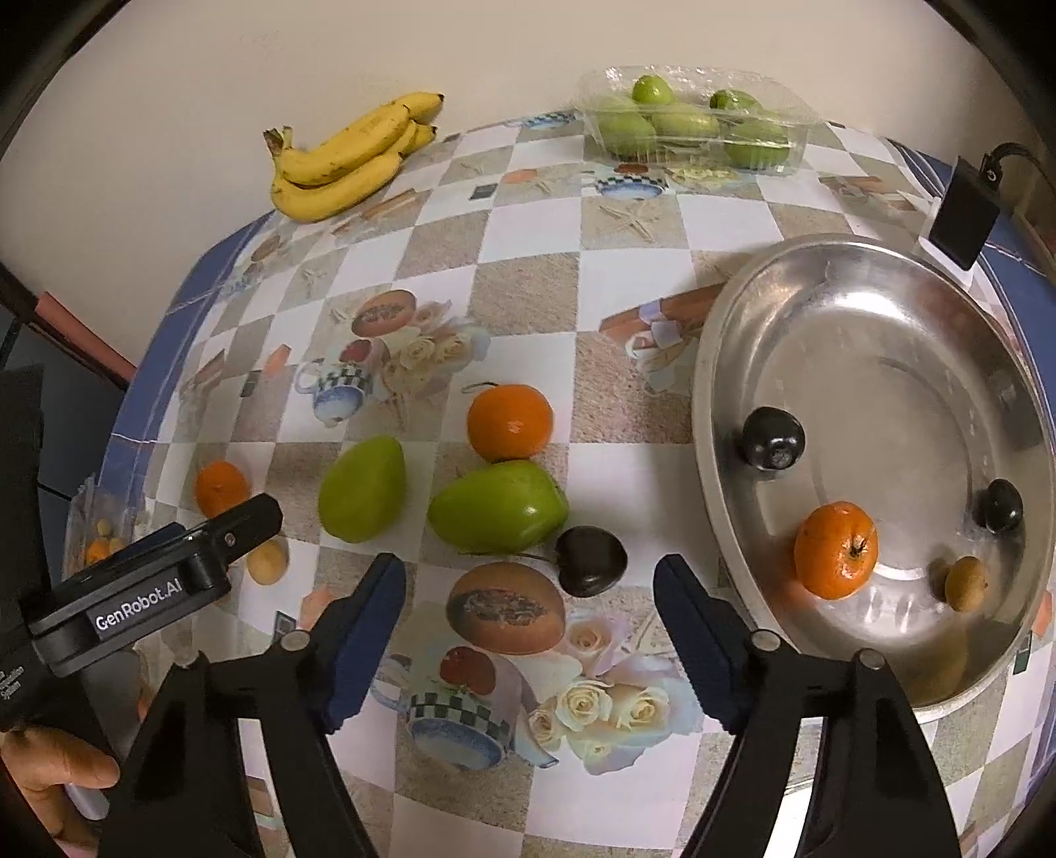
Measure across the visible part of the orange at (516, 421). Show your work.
True size ≈ 3.5 cm
Endpoints: (467, 427), (552, 417)
Size in pixels = √((552 - 467)² + (427 - 417)²) = 86 px
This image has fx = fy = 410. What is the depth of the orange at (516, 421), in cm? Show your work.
Distance from the camera = focal length × true size / size in pixels = 410 × 3.5 / 86 = 16.7 cm
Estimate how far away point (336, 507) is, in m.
0.164
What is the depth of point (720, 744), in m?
0.117
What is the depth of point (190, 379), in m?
0.320
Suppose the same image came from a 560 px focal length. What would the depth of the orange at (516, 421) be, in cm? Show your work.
Distance from the camera = focal length × true size / size in pixels = 560 × 3.5 / 86 = 22.8 cm
